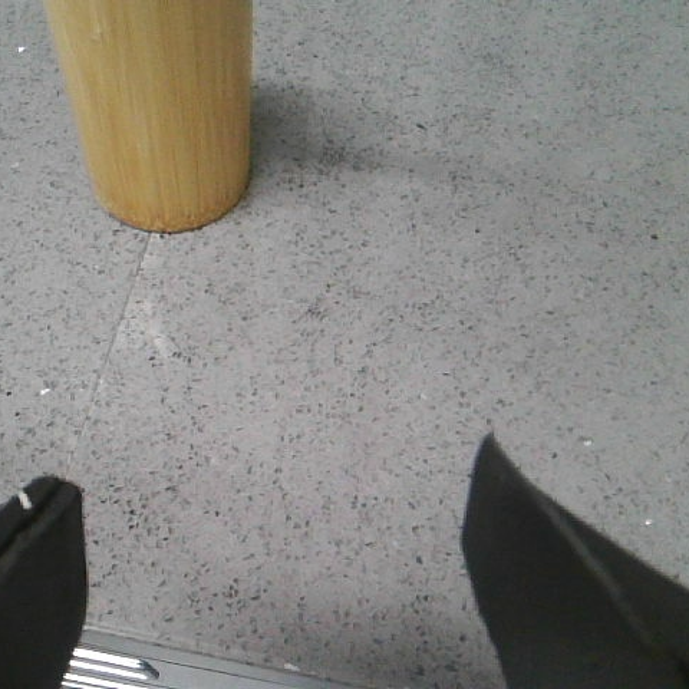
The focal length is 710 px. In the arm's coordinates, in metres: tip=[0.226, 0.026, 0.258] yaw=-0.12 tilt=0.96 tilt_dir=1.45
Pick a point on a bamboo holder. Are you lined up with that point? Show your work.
Bamboo holder: at (157, 71)
Where the gripper would land if it went straight down: (281, 672)
Error right in the picture: about -0.039 m
Error up in the picture: about 0.189 m
Picture right, in the arm's axes = (cos(yaw), sin(yaw)) = (cos(-0.12), sin(-0.12)) = (0.993, -0.120)
Picture up, in the arm's axes = (-sin(yaw), cos(yaw)) = (0.120, 0.993)
Move = error right * picture right + error up * picture up = -0.039 * (0.993, -0.120) + 0.189 * (0.120, 0.993) = (-0.016, 0.192) m
New position = tip + move = (0.226, 0.026) + (-0.016, 0.192) = (0.210, 0.218) m
Distance to move = sqrt((-0.016)^2 + 0.192^2) = 0.193 m
Lined up (within 0.02 m)? 0.193 >= 0.02, so no
